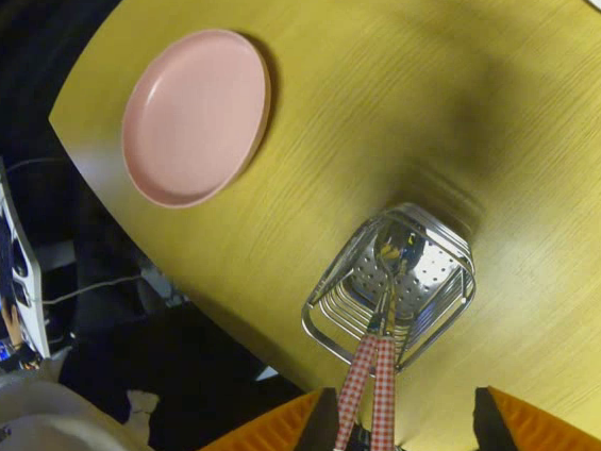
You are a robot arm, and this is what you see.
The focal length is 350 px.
camera-to-pink plate at x=197, y=117 distance	34 cm
measured depth of the spot at x=323, y=69	28 cm
which nearer the spot at x=373, y=72 or the spot at x=550, y=431	The spot at x=550, y=431
the spot at x=404, y=121 camera range	26 cm
the spot at x=404, y=121–the pink plate at x=197, y=117 distance	21 cm
3D distance between the spot at x=301, y=436 and the spot at x=550, y=431	8 cm
